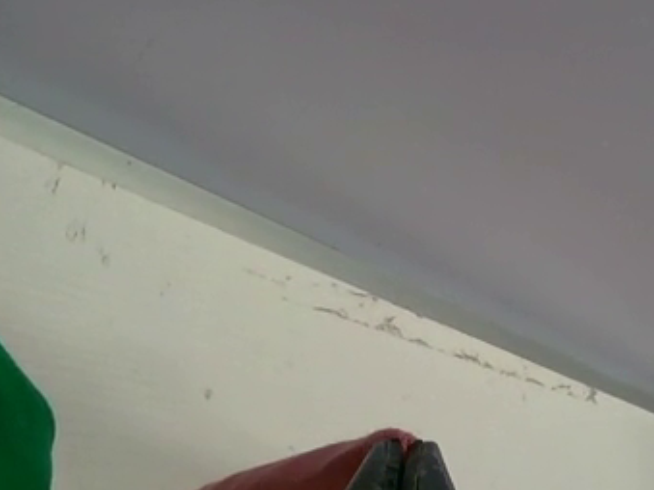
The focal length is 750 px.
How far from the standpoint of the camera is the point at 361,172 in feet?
1.133

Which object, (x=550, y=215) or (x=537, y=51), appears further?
(x=550, y=215)

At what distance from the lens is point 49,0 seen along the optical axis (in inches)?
10.26

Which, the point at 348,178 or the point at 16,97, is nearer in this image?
the point at 16,97

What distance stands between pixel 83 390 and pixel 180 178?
0.383 ft

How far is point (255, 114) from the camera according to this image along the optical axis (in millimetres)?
309

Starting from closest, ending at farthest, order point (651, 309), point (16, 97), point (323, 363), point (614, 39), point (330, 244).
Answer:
point (614, 39) → point (16, 97) → point (323, 363) → point (330, 244) → point (651, 309)

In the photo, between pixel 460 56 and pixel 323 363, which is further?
pixel 323 363

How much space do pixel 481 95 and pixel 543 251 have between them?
5.83 inches

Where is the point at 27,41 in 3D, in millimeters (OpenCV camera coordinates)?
(-98, -67, 278)

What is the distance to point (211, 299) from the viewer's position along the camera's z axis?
1.024 ft

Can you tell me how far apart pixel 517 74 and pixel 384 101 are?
0.052m

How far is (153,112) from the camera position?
0.312m

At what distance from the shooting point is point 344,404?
34.4cm

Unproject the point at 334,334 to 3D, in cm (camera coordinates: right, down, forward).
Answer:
(0.4, 4.3, 35.8)

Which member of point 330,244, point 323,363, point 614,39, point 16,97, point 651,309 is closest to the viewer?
point 614,39

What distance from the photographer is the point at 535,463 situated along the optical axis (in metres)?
0.445

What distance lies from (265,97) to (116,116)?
0.060m

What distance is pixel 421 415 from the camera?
1.252 ft

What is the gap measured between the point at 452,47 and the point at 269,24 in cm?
6.3

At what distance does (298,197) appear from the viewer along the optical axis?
0.366 metres

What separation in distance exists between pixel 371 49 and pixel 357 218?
12.3 cm

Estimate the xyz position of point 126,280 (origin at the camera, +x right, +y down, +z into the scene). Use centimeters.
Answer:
(-7.2, 1.4, 28.7)
